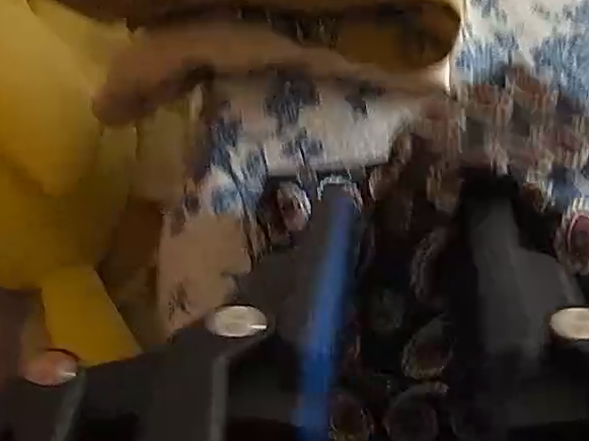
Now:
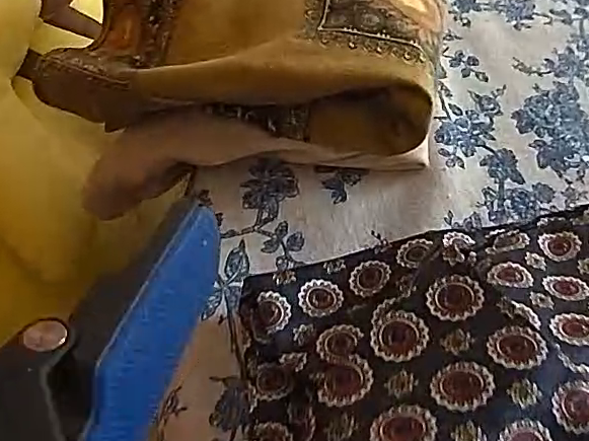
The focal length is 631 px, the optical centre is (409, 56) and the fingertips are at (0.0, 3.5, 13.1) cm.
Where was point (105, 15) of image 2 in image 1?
out of view
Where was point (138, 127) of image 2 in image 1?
[161, 27]
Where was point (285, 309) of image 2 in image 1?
[305, 208]
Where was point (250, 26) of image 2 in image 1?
out of view
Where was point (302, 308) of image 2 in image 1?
[321, 209]
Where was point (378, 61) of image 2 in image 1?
out of view
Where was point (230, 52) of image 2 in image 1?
out of view
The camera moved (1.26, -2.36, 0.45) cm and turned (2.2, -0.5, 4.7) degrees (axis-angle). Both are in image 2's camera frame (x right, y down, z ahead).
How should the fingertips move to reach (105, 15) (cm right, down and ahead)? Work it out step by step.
In image 1: out of view, so can't triangulate
Estimated depth ≈ 28.6 cm
Right of the camera ≈ -15.0 cm
Down from the camera ≈ -2.0 cm
Offset = (right, down, depth) - fingertips = (-15.0, -2.0, 28.6) - (0.0, 3.5, 13.1) = (-15.0, -5.5, 15.5) cm
If I closed now, would that point be between the fingertips? no
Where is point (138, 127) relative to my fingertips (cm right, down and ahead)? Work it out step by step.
In image 1: (161, 27)
Lens distortion: too large to triangulate
Estimated depth ≈ 24.8 cm
Right of the camera ≈ -11.5 cm
Down from the camera ≈ 3.0 cm
Offset = (right, down, depth) - fingertips = (-11.5, 3.0, 24.8) - (0.0, 3.5, 13.1) = (-11.5, -0.5, 11.7) cm
If I closed now, would that point be between the fingertips? no
